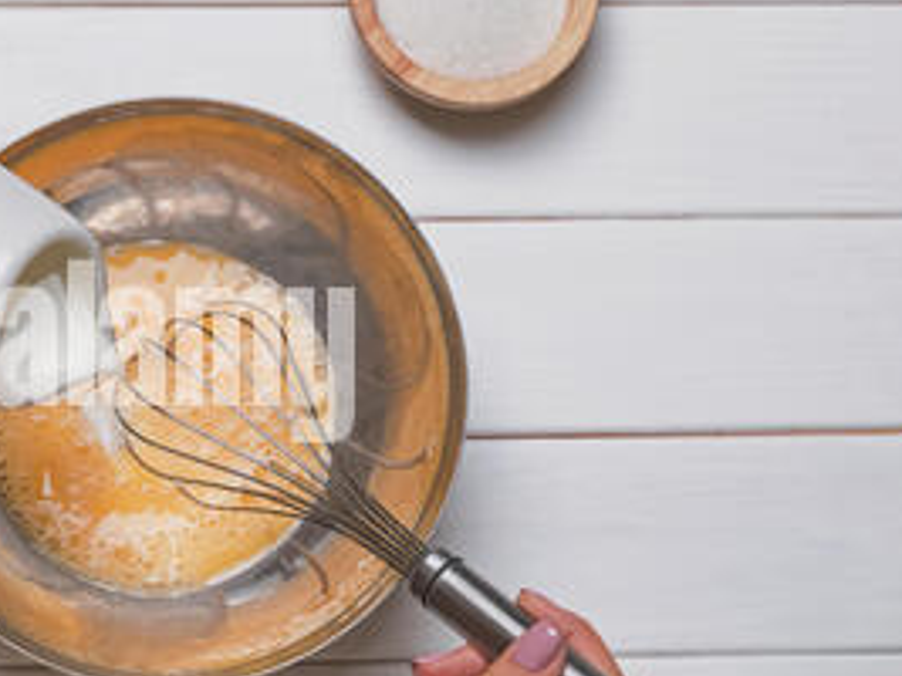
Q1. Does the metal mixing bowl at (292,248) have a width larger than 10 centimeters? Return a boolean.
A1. True

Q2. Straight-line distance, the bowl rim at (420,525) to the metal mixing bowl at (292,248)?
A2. Roughly 12.9 centimeters

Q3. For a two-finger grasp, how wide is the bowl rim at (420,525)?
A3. Roughly 21.2 centimeters

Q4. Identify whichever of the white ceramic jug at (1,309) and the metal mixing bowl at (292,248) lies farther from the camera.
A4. The metal mixing bowl

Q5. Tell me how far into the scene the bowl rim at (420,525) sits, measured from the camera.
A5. Roughly 75.5 centimeters

